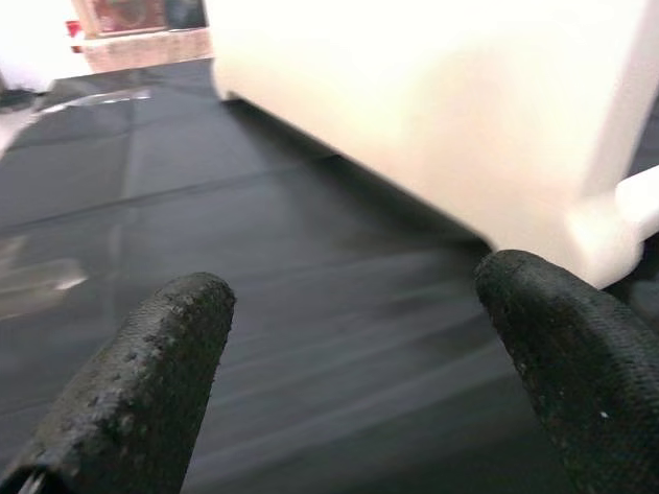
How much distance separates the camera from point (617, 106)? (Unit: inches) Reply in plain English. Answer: 6.4 inches, roughly.
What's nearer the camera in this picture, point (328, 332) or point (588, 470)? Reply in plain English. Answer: Point (588, 470) is the nearer one.
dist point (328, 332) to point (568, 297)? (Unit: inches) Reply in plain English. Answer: 5.9 inches
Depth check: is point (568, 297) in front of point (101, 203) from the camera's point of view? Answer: Yep.
